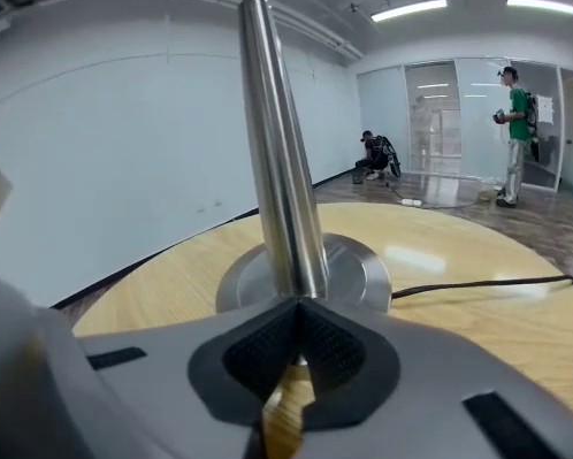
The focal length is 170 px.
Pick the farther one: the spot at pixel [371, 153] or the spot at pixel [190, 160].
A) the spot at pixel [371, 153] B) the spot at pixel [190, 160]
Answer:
A) the spot at pixel [371, 153]
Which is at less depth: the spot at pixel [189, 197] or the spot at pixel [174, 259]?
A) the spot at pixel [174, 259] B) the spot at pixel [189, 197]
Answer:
A) the spot at pixel [174, 259]
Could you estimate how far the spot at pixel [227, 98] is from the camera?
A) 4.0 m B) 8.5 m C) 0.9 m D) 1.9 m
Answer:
D) 1.9 m
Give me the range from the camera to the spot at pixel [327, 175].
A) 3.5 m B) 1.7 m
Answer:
A) 3.5 m
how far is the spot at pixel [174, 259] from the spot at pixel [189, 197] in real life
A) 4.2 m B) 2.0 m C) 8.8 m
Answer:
B) 2.0 m
